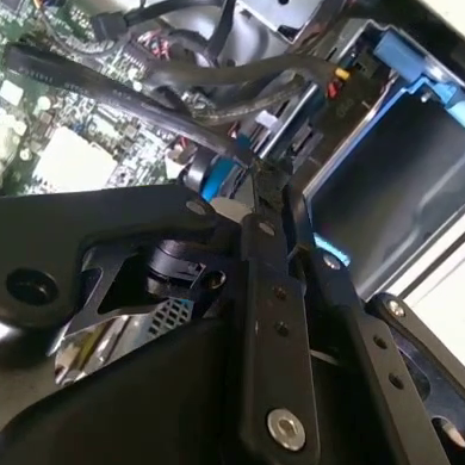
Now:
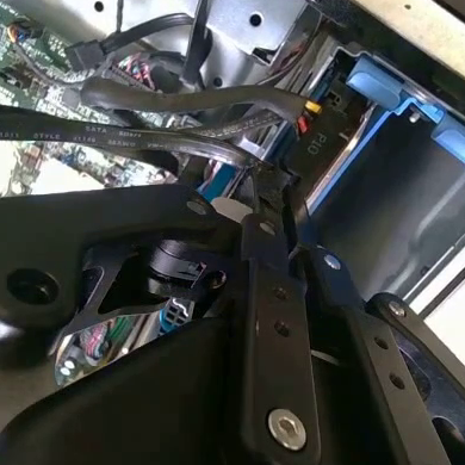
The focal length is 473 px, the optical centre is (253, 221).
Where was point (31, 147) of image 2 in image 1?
[43, 114]
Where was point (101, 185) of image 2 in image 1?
[109, 161]
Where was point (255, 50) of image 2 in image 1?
[280, 28]
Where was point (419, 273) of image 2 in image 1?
[420, 240]
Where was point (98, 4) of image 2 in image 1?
out of view
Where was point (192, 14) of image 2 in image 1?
out of view
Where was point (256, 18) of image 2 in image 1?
out of view
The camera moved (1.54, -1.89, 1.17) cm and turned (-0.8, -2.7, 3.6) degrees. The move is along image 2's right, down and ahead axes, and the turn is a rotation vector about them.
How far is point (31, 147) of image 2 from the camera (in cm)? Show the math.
Match in image 1: (43, 114)
Lens distortion: small
Corrected for the turn = (43, 114) rotated by (0.8, 2.7, -3.6) degrees = (62, 122)
Shift in x = 62 - 31 = 31 px
Pixels from centre = 62 - 253 = -191 px
Depth = (focal length * move right - pixels from centre * move ahead) / shift = (473 * 1.54 - (-191) * 1.17) / 31 = (728.42 - (-223.47)) / 31 = 951.89 / 31 = 30.7 cm
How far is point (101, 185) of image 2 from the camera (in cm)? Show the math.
Match in image 1: (109, 161)
Lens distortion: small
Corrected for the turn = (109, 161) rotated by (0.8, 2.7, -3.6) degrees = (129, 163)
Shift in x = 129 - 101 = 28 px
Pixels from centre = 129 - 253 = -124 px
Depth = (focal length * move right - pixels from centre * move ahead) / shift = (473 * 1.54 - (-124) * 1.17) / 28 = (728.42 - (-145.08)) / 28 = 873.5 / 28 = 31.2 cm
